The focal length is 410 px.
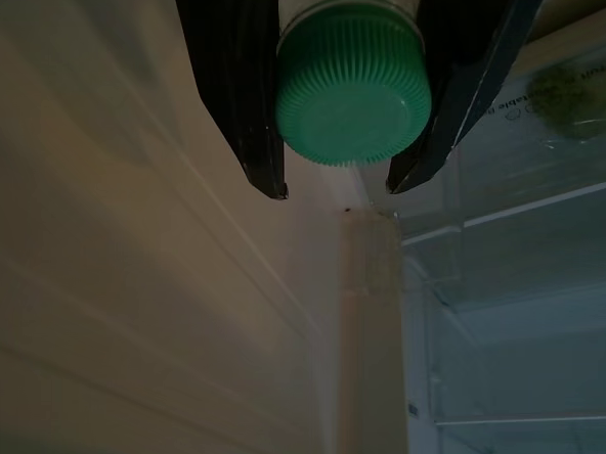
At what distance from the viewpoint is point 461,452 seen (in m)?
0.523

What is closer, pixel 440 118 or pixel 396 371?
pixel 440 118

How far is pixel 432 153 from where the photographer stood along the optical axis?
3.32 inches

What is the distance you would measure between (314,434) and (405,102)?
273mm

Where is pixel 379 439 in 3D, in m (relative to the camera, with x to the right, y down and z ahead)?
(0.062, 0.173, 0.322)

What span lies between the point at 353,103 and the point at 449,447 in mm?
547

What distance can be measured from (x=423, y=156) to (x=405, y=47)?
0.024 meters

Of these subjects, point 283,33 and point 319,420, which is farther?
point 319,420

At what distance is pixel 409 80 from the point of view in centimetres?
6.8

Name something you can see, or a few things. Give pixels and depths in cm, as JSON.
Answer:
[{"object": "green cap", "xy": [353, 84], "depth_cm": 6.8}]

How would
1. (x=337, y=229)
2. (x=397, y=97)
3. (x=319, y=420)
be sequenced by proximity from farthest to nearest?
(x=337, y=229) > (x=319, y=420) > (x=397, y=97)

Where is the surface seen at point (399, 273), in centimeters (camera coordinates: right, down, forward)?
(9.9, 4.8, 41.4)

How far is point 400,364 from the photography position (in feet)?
1.172

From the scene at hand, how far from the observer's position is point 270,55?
0.071 metres

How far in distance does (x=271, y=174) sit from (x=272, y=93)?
0.067 feet

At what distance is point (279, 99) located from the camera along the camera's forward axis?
74 mm

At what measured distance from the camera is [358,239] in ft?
1.443

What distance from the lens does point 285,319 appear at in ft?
0.870
